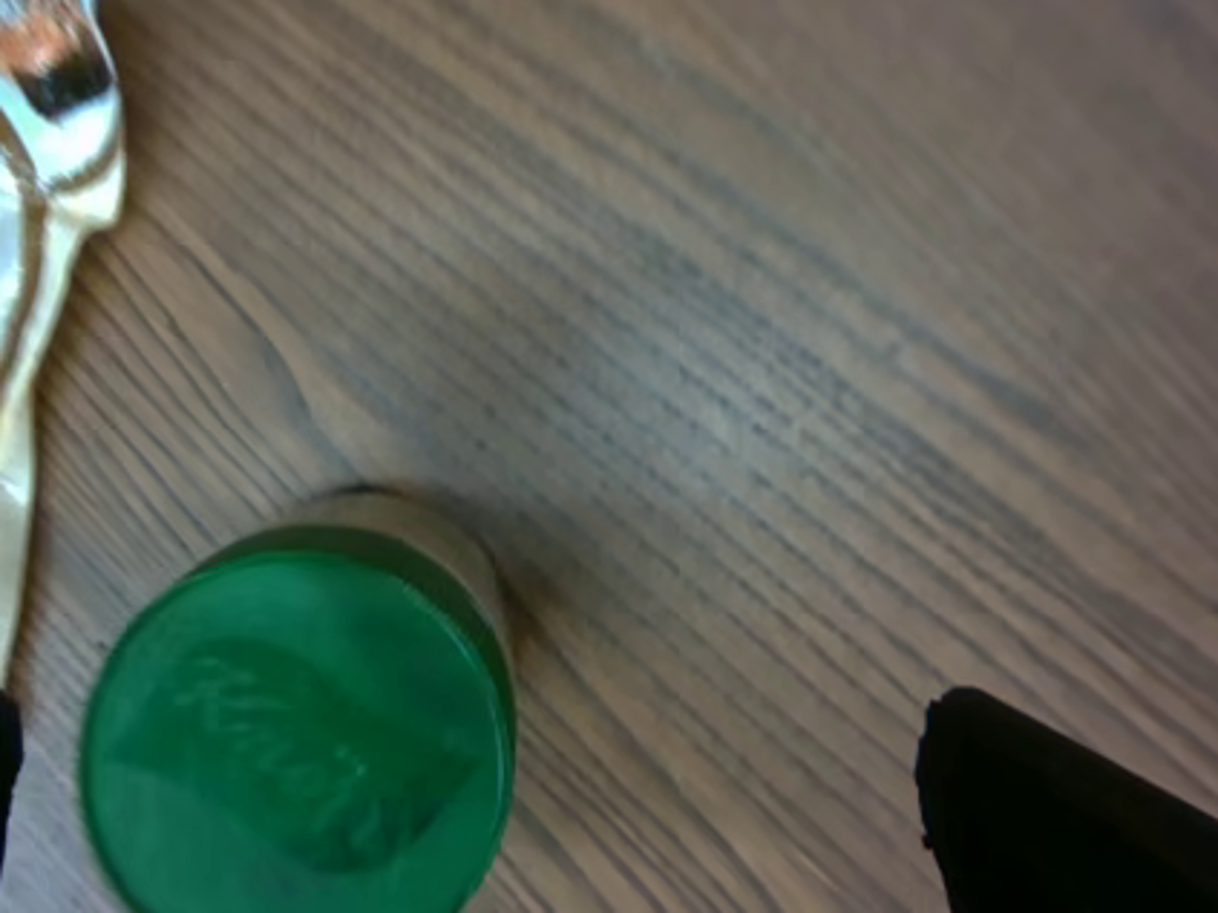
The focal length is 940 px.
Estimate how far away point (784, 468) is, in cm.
22.4
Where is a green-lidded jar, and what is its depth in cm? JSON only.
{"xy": [300, 715], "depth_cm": 13.6}
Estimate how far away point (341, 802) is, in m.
0.136
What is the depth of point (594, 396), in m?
0.225
